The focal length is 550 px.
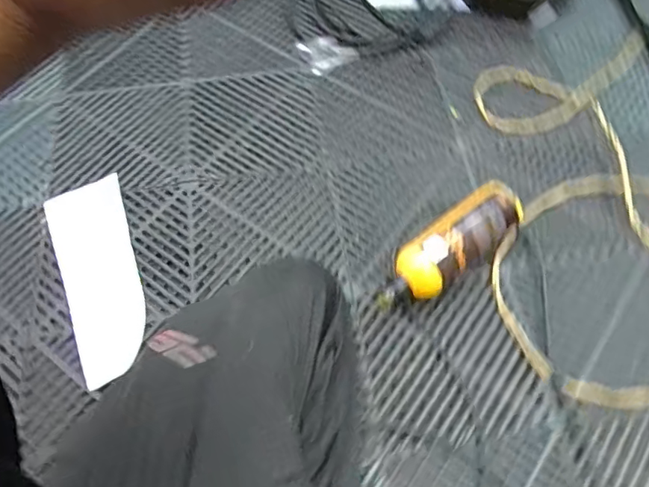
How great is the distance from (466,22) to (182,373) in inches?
31.53

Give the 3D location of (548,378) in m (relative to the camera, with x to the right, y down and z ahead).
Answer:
(0.258, 0.155, 0.632)

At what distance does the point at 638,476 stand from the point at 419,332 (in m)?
0.273

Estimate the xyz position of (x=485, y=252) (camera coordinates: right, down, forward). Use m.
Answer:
(0.205, 0.012, 0.697)

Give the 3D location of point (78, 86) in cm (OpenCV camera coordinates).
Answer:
(-39.3, -25.0, 87.6)

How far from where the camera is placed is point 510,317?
67.5 centimetres

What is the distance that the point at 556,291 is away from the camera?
2.285 feet

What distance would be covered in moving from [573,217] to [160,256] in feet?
1.829

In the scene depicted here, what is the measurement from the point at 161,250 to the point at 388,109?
0.411 m

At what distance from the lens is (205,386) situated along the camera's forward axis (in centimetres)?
49.6

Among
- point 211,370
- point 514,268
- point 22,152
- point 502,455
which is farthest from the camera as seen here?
point 22,152

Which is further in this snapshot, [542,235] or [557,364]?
[542,235]

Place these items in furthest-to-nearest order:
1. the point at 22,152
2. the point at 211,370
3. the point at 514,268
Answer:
1. the point at 22,152
2. the point at 514,268
3. the point at 211,370

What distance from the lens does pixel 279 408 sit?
1.563 ft

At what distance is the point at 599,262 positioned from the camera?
0.722 m

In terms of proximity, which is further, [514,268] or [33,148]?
[33,148]

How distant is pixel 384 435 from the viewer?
61.1 centimetres

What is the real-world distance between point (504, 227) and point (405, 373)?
0.225 metres

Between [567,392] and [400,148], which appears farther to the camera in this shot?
[400,148]

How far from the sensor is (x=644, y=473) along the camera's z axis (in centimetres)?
58.6

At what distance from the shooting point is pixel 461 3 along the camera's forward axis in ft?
3.116

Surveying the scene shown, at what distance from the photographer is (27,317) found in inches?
26.77

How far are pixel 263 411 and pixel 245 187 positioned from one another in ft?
1.228
